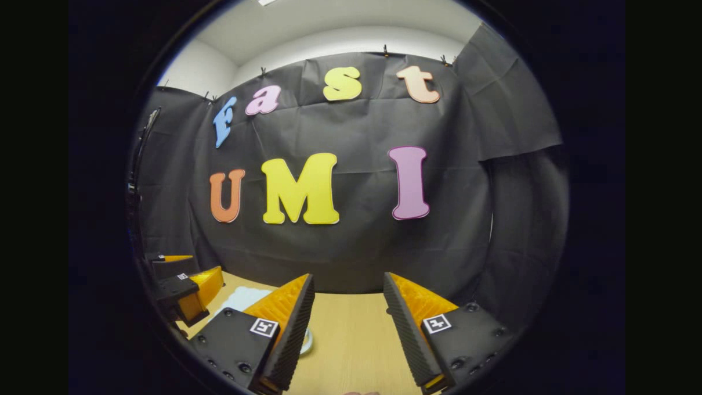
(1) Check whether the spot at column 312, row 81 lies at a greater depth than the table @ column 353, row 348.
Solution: yes
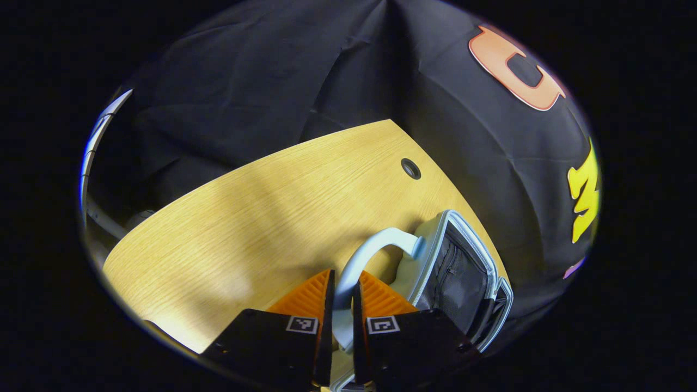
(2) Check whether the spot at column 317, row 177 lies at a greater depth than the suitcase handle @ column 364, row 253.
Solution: yes
